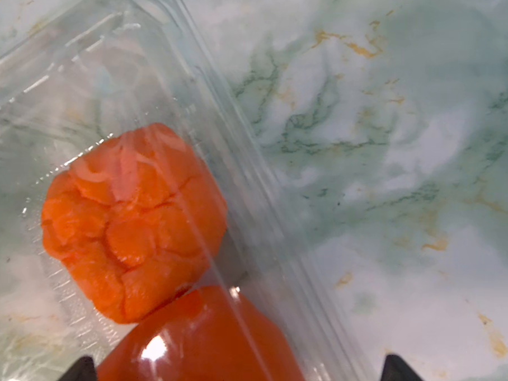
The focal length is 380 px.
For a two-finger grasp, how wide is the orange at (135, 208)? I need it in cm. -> 5.9
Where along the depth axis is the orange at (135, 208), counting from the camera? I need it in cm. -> 12.9
